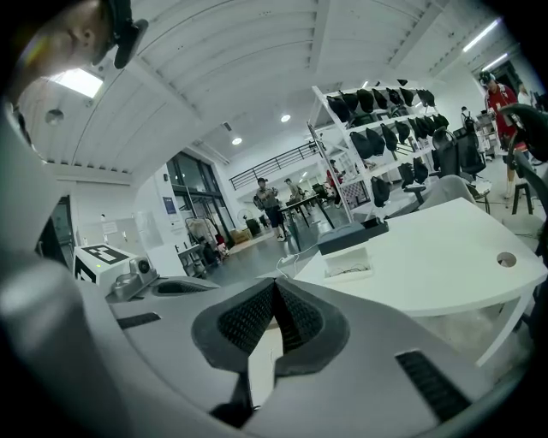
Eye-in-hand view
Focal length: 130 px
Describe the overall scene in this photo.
A wide fisheye view shows a bright, white indoor workspace with a gripper in the foreground beside a pale table. Behind it are a tall white rack hung with rows of black items, more tables and chairs, and several people. There are large windows on the left and a railing along an upper level at the back.
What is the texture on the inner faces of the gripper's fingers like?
The inner faces are dark and covered in a fine, grid-like pattern of small bumps or holes.
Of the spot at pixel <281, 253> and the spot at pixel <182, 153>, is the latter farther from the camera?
yes
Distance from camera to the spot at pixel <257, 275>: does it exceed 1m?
yes
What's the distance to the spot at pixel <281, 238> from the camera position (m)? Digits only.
3.16
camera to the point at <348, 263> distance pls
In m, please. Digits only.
0.43
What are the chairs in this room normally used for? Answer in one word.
Sitting
